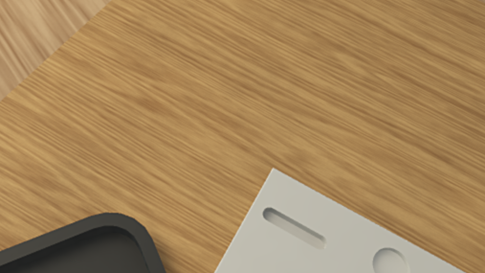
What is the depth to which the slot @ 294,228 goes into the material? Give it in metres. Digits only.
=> 0.005
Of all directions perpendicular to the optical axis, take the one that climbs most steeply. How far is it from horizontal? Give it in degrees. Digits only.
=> 31
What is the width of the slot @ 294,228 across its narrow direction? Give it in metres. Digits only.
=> 0.007
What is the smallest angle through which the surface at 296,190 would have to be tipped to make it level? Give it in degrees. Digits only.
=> 0
